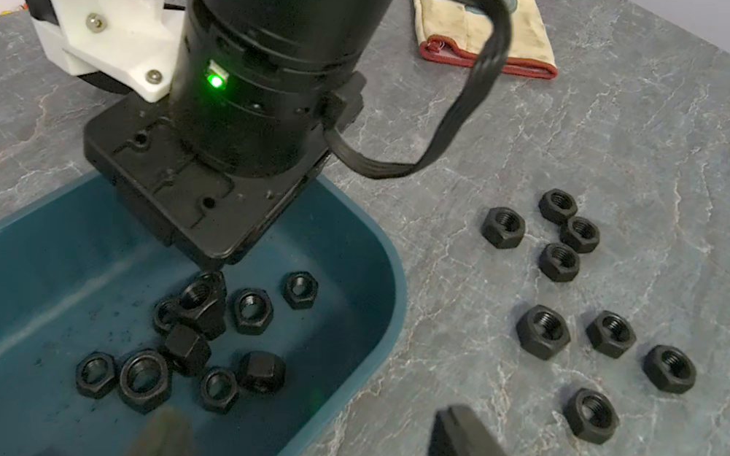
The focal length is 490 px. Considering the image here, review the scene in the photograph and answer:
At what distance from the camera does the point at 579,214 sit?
0.376 metres

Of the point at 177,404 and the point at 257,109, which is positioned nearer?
the point at 257,109

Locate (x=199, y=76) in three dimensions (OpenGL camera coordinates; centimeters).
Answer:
(-5.0, 4.3, -13.8)

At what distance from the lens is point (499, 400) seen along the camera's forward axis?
287mm

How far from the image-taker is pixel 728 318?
34.6cm

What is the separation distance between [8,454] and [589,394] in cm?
28.5

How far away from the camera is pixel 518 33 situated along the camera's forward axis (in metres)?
0.492

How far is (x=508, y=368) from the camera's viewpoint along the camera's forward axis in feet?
0.979

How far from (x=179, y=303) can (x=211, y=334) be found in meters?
0.023

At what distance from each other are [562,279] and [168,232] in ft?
0.843

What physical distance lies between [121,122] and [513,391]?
9.37 inches

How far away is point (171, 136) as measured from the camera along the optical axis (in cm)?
16.4

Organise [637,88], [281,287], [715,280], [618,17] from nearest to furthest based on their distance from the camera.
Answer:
[281,287], [715,280], [637,88], [618,17]

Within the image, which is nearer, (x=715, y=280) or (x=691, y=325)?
(x=691, y=325)

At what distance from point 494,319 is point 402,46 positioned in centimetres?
26.5

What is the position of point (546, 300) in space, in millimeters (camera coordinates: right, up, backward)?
(108, -39, -328)

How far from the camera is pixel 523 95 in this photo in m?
0.449

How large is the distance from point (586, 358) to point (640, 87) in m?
0.294

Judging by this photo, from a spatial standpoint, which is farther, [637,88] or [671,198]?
[637,88]

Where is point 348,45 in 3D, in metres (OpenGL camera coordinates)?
(-0.005, 0.047, -0.130)

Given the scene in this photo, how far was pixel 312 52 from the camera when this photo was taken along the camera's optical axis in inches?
4.95

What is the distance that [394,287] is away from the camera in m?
0.235

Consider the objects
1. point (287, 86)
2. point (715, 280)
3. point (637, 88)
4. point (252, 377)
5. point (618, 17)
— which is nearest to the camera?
point (287, 86)
